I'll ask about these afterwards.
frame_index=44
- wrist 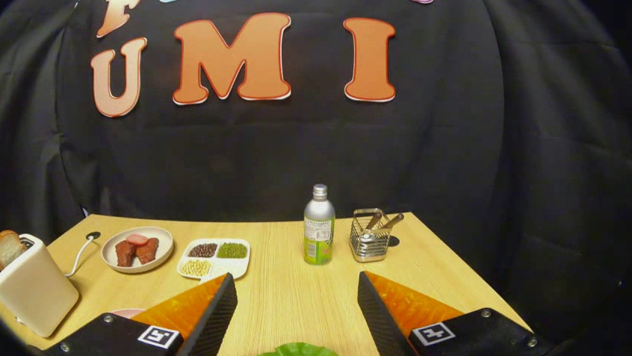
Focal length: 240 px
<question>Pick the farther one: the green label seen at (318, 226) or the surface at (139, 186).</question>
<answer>the surface at (139, 186)</answer>
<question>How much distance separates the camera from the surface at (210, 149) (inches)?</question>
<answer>28.1 inches</answer>
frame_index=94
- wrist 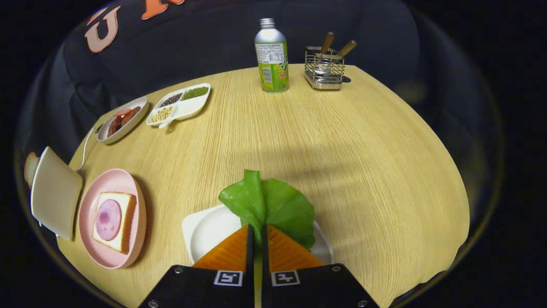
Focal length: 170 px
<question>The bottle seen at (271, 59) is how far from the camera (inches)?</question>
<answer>10.6 inches</answer>
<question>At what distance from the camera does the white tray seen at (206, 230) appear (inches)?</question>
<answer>6.2 inches</answer>
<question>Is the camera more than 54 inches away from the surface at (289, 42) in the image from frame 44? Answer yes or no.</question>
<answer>no</answer>
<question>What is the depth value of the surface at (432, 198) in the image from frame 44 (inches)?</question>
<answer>31.9 inches</answer>
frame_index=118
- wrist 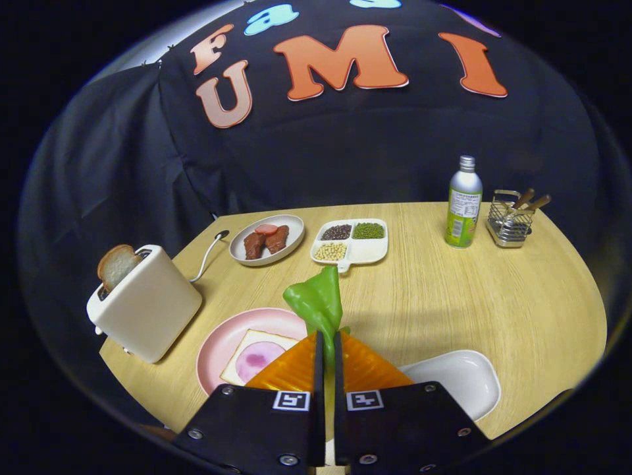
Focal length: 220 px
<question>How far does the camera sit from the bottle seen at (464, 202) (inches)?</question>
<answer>11.9 inches</answer>
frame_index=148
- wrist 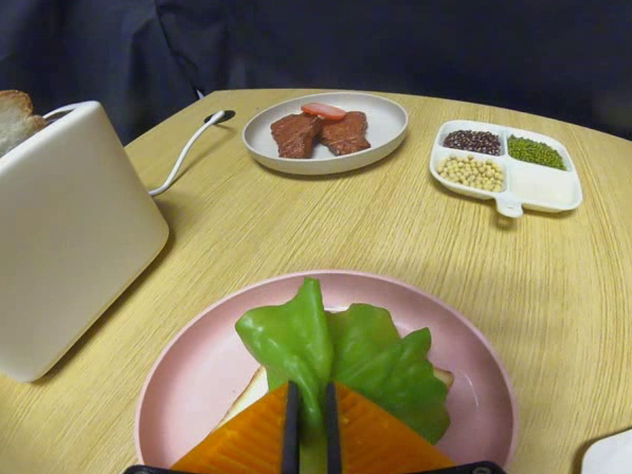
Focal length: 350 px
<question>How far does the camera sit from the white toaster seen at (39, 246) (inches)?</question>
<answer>7.2 inches</answer>
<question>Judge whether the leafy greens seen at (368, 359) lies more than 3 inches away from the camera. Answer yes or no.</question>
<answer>yes</answer>
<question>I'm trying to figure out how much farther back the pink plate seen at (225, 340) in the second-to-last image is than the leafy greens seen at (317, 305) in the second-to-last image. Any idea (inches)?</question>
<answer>5.7 inches</answer>
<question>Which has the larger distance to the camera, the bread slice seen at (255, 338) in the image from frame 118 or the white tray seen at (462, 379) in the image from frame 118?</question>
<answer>the bread slice</answer>
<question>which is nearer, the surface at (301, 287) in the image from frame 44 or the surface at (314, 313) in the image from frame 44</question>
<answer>the surface at (314, 313) in the image from frame 44</answer>
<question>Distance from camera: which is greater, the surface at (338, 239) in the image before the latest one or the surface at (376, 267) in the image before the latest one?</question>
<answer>the surface at (338, 239) in the image before the latest one</answer>
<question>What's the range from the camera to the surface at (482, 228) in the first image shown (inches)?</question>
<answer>32.6 inches</answer>
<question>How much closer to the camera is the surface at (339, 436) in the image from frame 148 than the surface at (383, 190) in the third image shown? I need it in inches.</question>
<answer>22.4 inches</answer>
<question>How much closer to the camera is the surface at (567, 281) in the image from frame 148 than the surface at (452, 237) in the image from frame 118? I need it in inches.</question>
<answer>5.4 inches</answer>
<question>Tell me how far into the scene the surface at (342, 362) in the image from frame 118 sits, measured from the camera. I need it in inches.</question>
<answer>3.8 inches</answer>
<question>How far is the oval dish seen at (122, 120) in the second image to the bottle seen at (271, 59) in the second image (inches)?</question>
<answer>18.0 inches</answer>
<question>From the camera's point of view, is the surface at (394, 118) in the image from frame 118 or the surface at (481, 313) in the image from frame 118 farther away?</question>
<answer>the surface at (394, 118) in the image from frame 118</answer>
